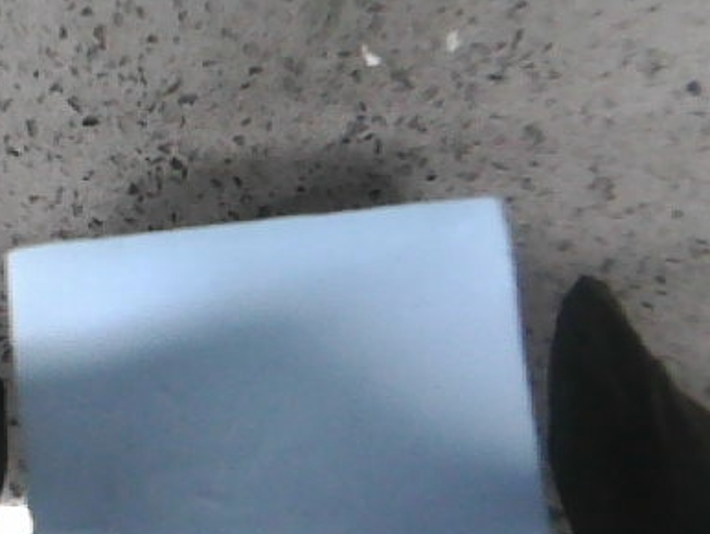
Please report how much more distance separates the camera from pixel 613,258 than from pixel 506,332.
6.2 cm

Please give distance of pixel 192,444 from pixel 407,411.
2.5 cm

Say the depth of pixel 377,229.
10.7 cm

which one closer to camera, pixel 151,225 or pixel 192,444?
Pixel 192,444

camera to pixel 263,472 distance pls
10.3 cm

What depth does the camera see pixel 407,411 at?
10.5 cm

